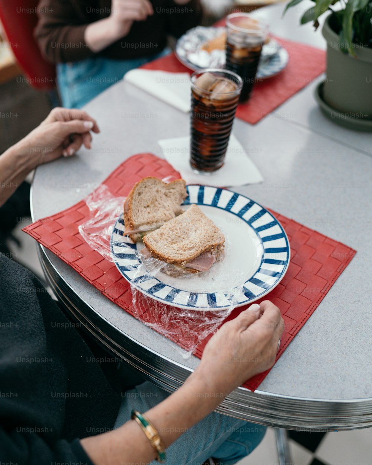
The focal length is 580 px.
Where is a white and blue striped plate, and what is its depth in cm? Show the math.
Position in the image: (230, 273)
Opposite edges: (124, 275), (286, 239)
Apparent span = sqrt((286 - 124)^2 + (275 - 239)^2) = 166 px
True span: about 23.3 cm
Distance from the camera = focal length * true span / apparent span = 580 * 23.3 / 166 = 81.4 cm
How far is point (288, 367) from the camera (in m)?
0.74
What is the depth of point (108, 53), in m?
1.39
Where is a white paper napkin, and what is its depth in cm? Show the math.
Position in the image: (218, 178)
Opposite edges: (163, 153), (262, 176)
Apparent span = sqrt((262 - 163)^2 + (176 - 153)^2) = 102 px
True span: about 17.6 cm
Distance from the camera = focal length * true span / apparent span = 580 * 17.6 / 102 = 100.1 cm
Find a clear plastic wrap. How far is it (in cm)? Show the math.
Position in the image: (151, 267)
Opposite edges: (86, 202), (218, 326)
Apparent span = sqrt((218 - 86)^2 + (326 - 202)^2) = 181 px
True span: about 24.6 cm
Distance from the camera = focal length * true span / apparent span = 580 * 24.6 / 181 = 78.8 cm
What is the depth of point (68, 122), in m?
0.99
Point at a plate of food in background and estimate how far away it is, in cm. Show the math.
Position in the image: (214, 51)
Opposite edges: (176, 44), (288, 61)
Apparent span = sqrt((288 - 176)^2 + (61 - 44)^2) = 113 px
True span: about 24.5 cm
Distance from the camera = focal length * true span / apparent span = 580 * 24.5 / 113 = 125.8 cm
